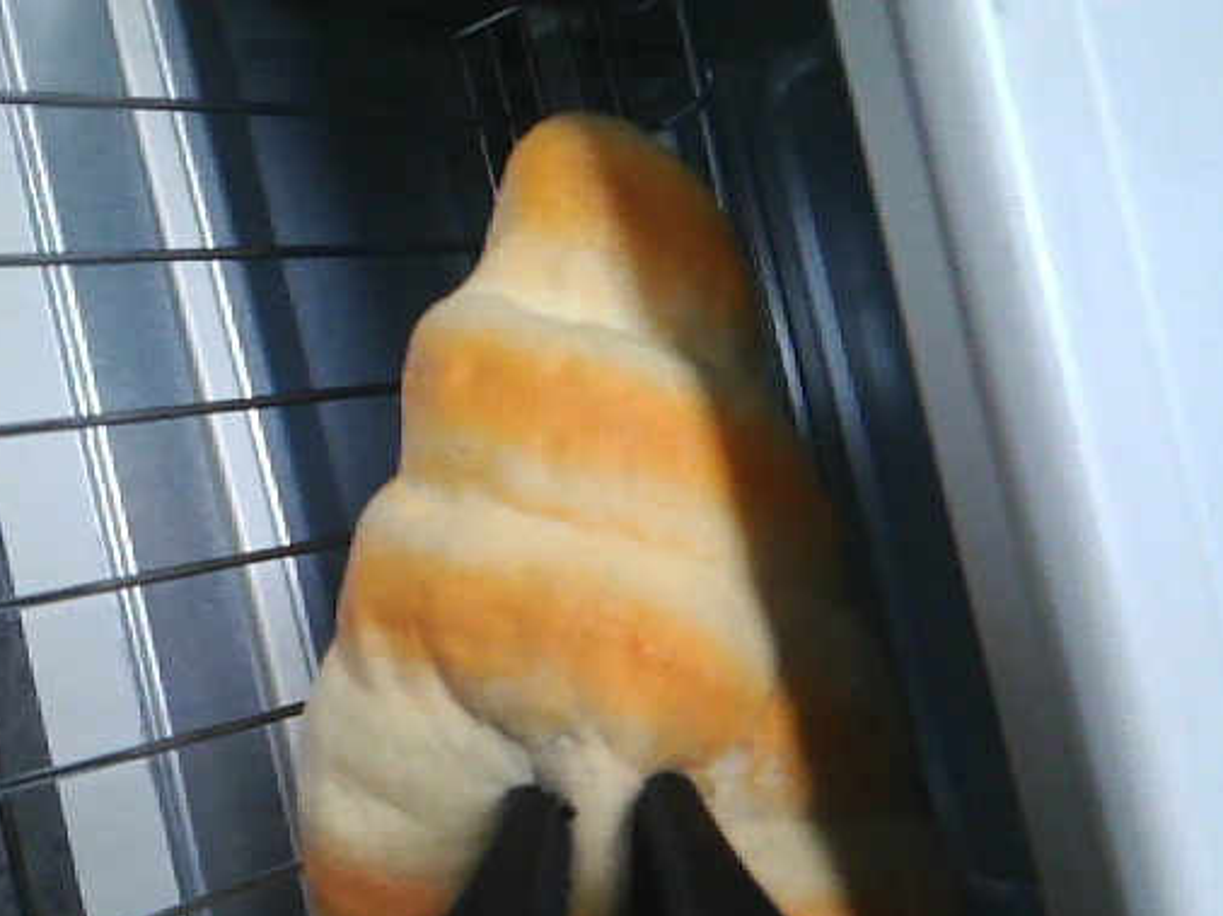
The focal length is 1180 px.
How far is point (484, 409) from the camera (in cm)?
11.7
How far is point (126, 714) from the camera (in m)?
0.204
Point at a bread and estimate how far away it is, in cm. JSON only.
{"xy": [590, 590], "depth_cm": 10.9}
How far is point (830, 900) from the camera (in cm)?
11.3
